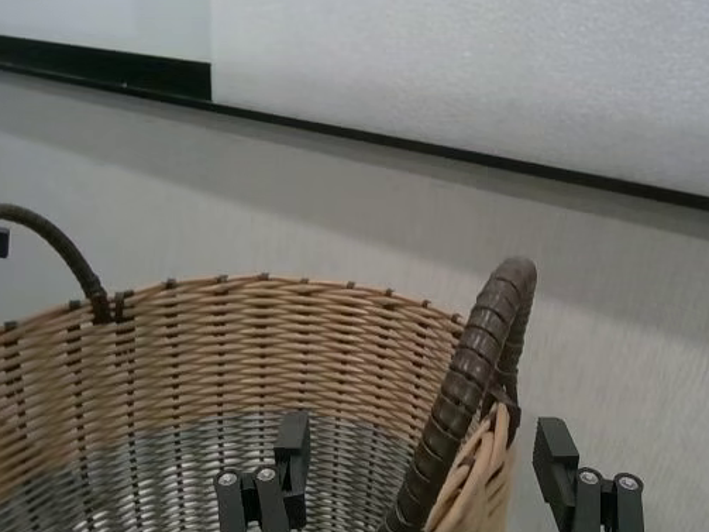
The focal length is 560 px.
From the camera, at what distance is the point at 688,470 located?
49.0 cm

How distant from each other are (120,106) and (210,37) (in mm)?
261

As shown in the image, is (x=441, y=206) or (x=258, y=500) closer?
(x=258, y=500)

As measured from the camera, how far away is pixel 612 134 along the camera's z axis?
1.462 ft

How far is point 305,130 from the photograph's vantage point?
0.63 meters

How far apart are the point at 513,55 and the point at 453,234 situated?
0.601 ft

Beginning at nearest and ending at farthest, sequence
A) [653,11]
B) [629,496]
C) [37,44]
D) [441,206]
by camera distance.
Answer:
[629,496] < [653,11] < [441,206] < [37,44]

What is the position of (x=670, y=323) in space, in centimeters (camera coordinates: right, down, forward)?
(27.7, 5.1, 46.9)

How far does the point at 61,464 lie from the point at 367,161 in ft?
1.33

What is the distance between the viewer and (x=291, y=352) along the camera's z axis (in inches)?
19.17

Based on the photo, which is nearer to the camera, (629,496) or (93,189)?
(629,496)

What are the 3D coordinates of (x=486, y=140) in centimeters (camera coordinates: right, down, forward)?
(12.3, -11.6, 51.3)

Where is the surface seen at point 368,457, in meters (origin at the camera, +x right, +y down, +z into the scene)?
(0.013, 0.168, 0.481)

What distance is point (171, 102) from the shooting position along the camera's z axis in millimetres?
774

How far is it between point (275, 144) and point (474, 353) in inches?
22.89

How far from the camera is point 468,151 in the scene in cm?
52.5

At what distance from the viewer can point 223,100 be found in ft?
2.33

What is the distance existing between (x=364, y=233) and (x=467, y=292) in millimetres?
141

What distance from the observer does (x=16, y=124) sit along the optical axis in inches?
42.97

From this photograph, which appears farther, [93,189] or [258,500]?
[93,189]

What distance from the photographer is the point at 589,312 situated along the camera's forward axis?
510mm

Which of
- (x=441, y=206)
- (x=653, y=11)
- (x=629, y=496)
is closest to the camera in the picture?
(x=629, y=496)

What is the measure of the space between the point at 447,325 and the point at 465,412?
0.27 metres
